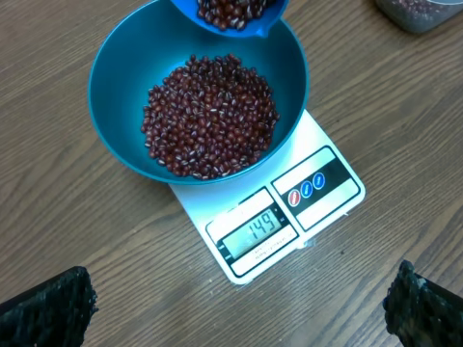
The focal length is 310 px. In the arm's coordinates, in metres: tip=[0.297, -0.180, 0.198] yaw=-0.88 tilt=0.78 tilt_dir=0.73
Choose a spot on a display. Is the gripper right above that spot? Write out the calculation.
Display: pixel (258, 228)
Spot straight below the gripper: (251, 280)
Error right in the image ≈ 0.005 m
Error up in the image ≈ 0.045 m
Image right, in the arm's axes = (cos(yaw), sin(yaw)) = (cos(-0.88), sin(-0.88)) = (0.637, -0.771)
Image up, in the arm's axes = (-sin(yaw), cos(yaw)) = (0.771, 0.637)
Move = error right × image right + error up × image up = 0.005 × (0.637, -0.771) + 0.045 × (0.771, 0.637) = (0.038, 0.025) m
Goal = tip + move = (0.297, -0.180) + (0.038, 0.025) = (0.335, -0.155) m
Distance to move = √(0.038² + 0.025²) = 0.045 m
Lined up (within 0.02 m)? 0.045 ≥ 0.02, so no
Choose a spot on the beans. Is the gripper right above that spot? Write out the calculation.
Beans: pixel (210, 120)
Spot straight below the gripper: (251, 280)
Error right in the image ≈ -0.036 m
Error up in the image ≈ 0.129 m
Image right, in the arm's axes = (cos(yaw), sin(yaw)) = (cos(-0.88), sin(-0.88)) = (0.637, -0.771)
Image up, in the arm's axes = (-sin(yaw), cos(yaw)) = (0.771, 0.637)
Move = error right × image right + error up × image up = -0.036 × (0.637, -0.771) + 0.129 × (0.771, 0.637) = (0.077, 0.110) m
Goal = tip + move = (0.297, -0.180) + (0.077, 0.110) = (0.374, -0.070) m
Distance to move = √(0.077² + 0.110²) = 0.134 m
Lined up (within 0.02 m)? 0.134 ≥ 0.02, so no
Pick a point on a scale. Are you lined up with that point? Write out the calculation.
Scale: pixel (334, 166)
Spot straight below the gripper: (251, 280)
Error right in the image ≈ 0.077 m
Error up in the image ≈ 0.105 m
Image right, in the arm's axes = (cos(yaw), sin(yaw)) = (cos(-0.88), sin(-0.88)) = (0.637, -0.771)
Image up, in the arm's axes = (-sin(yaw), cos(yaw)) = (0.771, 0.637)
Move = error right × image right + error up × image up = 0.077 × (0.637, -0.771) + 0.105 × (0.771, 0.637) = (0.130, 0.008) m
Goal = tip + move = (0.297, -0.180) + (0.130, 0.008) = (0.427, -0.172) m
Distance to move = √(0.130² + 0.008²) = 0.130 m
Lined up (within 0.02 m)? 0.130 ≥ 0.02, so no
